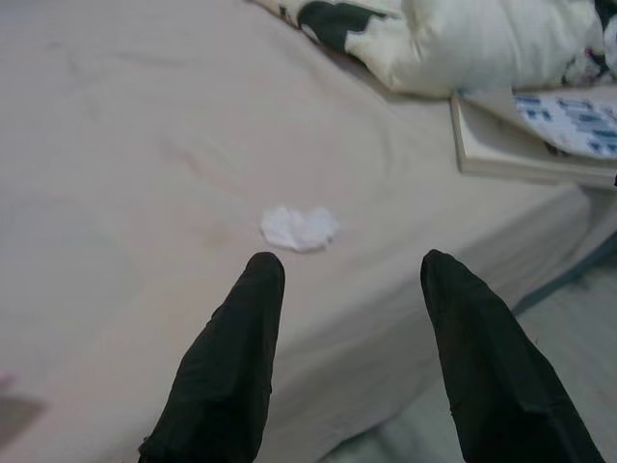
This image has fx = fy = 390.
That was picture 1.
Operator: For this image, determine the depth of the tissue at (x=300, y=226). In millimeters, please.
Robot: 371 millimetres
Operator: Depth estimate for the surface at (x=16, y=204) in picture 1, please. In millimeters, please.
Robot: 385 millimetres
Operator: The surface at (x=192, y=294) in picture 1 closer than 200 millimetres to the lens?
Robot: no
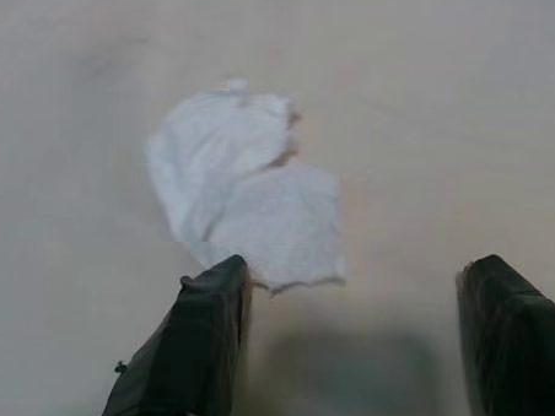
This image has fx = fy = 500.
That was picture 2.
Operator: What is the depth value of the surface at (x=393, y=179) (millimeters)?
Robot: 119 millimetres
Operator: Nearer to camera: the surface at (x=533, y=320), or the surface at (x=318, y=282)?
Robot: the surface at (x=533, y=320)
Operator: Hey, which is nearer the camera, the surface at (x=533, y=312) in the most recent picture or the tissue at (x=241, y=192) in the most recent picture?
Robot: the surface at (x=533, y=312) in the most recent picture
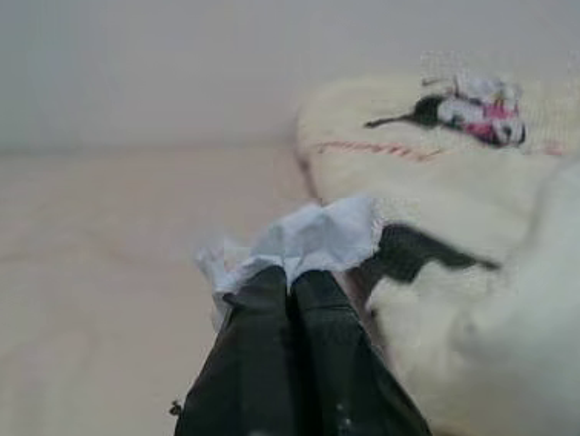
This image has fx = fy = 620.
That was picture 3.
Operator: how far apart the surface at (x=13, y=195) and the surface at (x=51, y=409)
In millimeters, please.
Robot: 453 millimetres
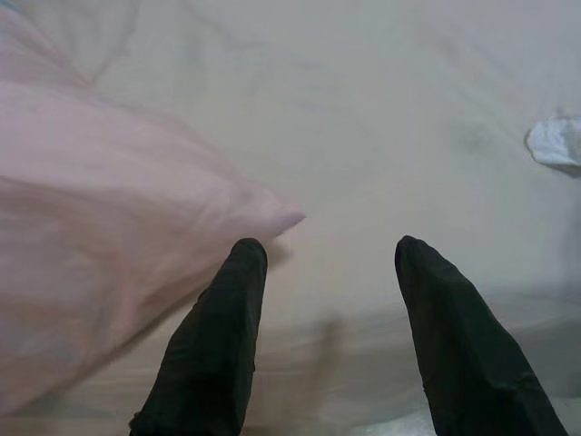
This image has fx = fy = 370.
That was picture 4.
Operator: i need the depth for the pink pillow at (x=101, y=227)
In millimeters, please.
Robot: 172 millimetres
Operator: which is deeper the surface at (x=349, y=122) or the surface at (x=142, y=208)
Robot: the surface at (x=349, y=122)
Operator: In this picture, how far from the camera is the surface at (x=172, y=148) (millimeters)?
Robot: 190 millimetres
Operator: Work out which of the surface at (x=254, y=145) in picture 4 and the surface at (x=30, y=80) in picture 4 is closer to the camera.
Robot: the surface at (x=30, y=80) in picture 4
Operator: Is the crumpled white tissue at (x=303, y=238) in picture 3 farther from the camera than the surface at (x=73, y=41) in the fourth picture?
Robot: no
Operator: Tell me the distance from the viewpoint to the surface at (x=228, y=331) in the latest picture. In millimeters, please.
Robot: 66 millimetres
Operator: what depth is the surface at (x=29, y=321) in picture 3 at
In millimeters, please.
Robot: 495 millimetres
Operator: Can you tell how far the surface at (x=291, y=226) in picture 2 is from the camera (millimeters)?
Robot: 113 millimetres
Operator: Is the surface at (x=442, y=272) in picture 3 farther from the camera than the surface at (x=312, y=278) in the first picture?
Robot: yes
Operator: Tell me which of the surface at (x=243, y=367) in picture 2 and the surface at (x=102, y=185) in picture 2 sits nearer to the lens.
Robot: the surface at (x=243, y=367) in picture 2
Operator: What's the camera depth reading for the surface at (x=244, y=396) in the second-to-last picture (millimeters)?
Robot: 70 millimetres
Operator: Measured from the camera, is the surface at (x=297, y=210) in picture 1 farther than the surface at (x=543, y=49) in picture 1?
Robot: no
